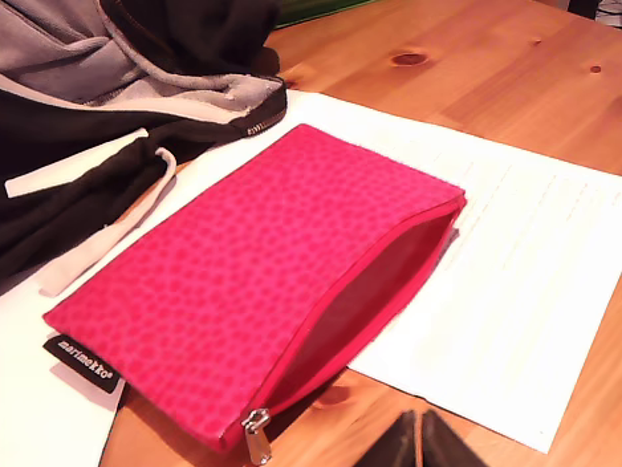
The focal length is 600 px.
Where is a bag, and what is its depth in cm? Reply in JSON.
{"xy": [246, 299], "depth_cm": 29.7}
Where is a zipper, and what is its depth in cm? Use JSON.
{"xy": [253, 425], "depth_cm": 26.2}
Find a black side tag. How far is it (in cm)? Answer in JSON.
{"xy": [77, 357], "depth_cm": 30.2}
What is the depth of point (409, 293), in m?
0.34
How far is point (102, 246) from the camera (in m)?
0.37
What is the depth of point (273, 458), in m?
0.28
